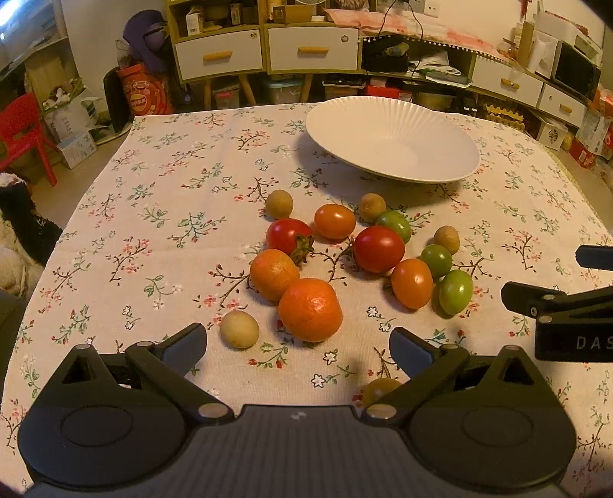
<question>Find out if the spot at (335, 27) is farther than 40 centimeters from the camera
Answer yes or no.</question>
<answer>yes</answer>
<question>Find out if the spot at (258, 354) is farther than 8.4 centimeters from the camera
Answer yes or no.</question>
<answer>yes</answer>
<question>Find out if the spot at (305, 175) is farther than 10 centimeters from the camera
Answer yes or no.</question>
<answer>yes</answer>
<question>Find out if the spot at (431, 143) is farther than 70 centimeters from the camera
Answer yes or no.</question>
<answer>no</answer>
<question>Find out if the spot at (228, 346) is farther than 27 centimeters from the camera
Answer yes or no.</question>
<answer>no</answer>
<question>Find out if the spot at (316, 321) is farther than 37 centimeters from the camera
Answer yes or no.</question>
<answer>no</answer>
